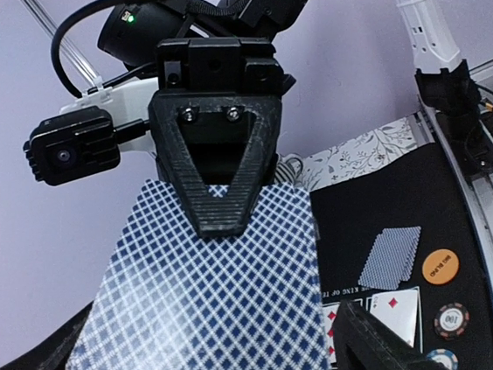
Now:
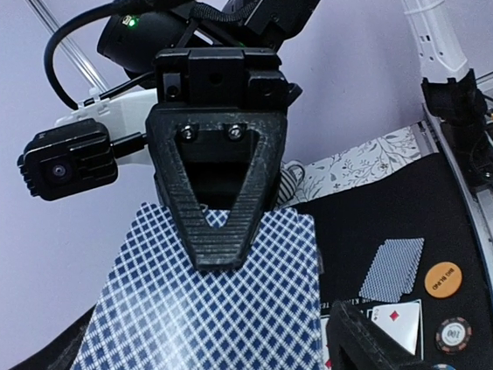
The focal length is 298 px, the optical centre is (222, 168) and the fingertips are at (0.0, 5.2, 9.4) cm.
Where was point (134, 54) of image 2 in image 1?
[132, 48]
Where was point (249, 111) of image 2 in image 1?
[246, 95]
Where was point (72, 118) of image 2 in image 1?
[77, 106]
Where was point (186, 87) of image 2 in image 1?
[186, 74]
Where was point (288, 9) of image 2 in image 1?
[281, 2]
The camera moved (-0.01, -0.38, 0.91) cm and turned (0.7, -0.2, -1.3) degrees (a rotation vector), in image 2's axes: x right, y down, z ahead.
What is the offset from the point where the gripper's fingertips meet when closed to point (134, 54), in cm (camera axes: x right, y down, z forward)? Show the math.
Match in image 1: (132, 48)
Lens distortion: too large to triangulate
Depth ~ 19.6 cm
Right of the camera ~ -6.3 cm
Down from the camera ~ -8.1 cm
From the fingertips = (right, down, depth) - fingertips = (-6.3, -8.1, 19.6) - (0.0, 5.2, 9.4) = (-6.3, -13.3, 10.2) cm
Is that point where the fingertips would close? no
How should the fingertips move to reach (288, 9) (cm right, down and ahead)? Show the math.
Match in image 1: (281, 2)
Lens distortion: too large to triangulate
Depth ~ 19.4 cm
Right of the camera ~ 4.9 cm
Down from the camera ~ -11.7 cm
From the fingertips = (right, down, depth) - fingertips = (4.9, -11.7, 19.4) - (0.0, 5.2, 9.4) = (4.9, -16.9, 10.0) cm
Is that point where the fingertips would close? no
